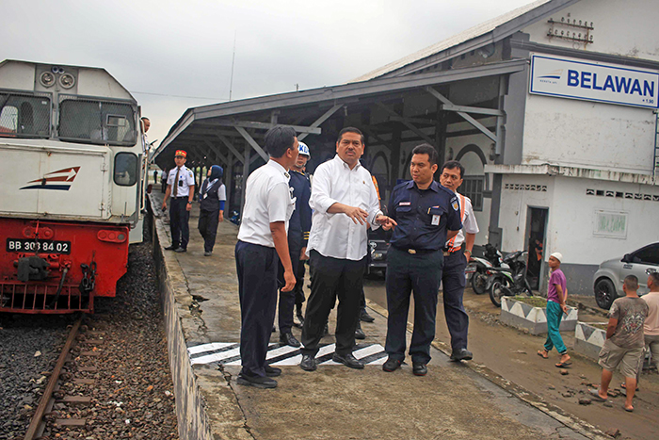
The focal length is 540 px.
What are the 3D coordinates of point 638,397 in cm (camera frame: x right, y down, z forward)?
(363, 208, 635)

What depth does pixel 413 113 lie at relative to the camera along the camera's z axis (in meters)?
18.1

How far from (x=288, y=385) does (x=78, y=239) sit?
4273 millimetres

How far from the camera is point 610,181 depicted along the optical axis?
12031mm

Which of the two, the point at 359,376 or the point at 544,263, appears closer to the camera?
the point at 359,376

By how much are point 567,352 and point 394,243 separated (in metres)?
4.82

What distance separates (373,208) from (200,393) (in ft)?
6.18

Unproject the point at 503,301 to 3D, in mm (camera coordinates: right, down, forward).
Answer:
(3157, 1489, 9836)

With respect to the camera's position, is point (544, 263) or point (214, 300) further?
point (544, 263)

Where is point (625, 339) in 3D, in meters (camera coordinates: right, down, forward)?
(3.06, 1.23, 5.59)

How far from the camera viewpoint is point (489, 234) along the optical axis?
13875mm

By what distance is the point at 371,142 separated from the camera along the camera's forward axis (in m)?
21.4

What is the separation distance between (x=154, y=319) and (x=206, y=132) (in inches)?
269

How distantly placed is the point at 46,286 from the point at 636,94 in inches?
562

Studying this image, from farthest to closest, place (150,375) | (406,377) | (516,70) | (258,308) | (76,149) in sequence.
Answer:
(516,70) > (76,149) > (150,375) > (406,377) > (258,308)

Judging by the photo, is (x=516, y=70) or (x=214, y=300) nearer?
(x=214, y=300)

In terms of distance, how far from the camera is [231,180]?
19188 mm

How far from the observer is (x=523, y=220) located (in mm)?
12719

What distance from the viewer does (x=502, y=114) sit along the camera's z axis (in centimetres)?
1333

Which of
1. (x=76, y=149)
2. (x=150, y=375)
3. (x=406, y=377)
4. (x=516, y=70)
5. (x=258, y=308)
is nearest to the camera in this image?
(x=258, y=308)

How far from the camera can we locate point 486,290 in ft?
39.5

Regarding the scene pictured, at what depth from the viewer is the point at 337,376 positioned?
4.12m

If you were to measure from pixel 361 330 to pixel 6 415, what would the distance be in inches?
128
